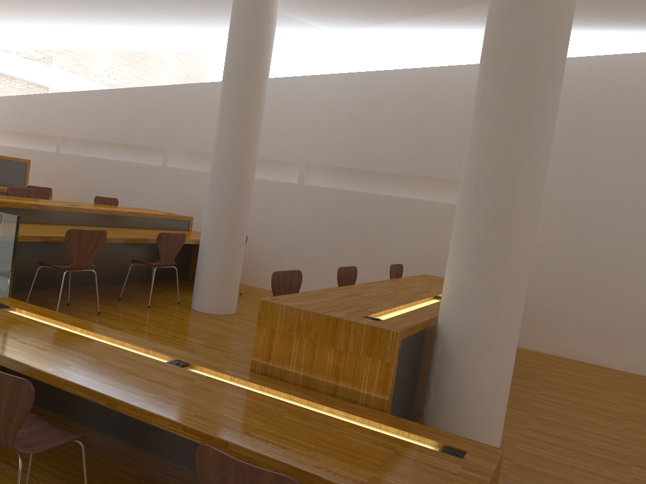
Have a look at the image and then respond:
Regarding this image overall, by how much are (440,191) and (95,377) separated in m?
4.73

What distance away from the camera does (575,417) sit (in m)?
3.68

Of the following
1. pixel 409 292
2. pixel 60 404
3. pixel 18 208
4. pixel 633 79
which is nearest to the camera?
pixel 60 404

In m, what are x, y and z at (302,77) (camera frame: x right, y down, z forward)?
(-0.25, -2.04, 6.93)

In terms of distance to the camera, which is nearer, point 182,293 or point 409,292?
point 409,292

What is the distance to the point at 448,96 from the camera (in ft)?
20.2

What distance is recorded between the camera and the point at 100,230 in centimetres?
441

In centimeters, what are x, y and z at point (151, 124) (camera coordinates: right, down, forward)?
(-245, -168, 799)

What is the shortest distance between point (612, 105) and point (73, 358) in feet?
17.2

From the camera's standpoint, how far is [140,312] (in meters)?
4.81

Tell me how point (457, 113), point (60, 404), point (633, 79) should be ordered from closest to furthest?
1. point (60, 404)
2. point (633, 79)
3. point (457, 113)

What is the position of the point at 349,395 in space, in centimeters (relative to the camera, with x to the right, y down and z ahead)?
(13, 73, 266)

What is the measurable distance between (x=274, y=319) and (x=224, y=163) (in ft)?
8.60

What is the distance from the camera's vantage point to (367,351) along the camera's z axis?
262 centimetres

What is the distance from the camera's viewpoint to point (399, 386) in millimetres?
2736

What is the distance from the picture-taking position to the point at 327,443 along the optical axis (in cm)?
213

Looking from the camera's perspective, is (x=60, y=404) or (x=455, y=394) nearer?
(x=455, y=394)

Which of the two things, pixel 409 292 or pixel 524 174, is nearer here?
pixel 524 174

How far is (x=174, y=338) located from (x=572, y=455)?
273 centimetres

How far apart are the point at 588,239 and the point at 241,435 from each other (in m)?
4.58

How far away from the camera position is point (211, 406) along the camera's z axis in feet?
7.64

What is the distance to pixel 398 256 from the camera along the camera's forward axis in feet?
20.9

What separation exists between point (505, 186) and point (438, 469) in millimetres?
1413
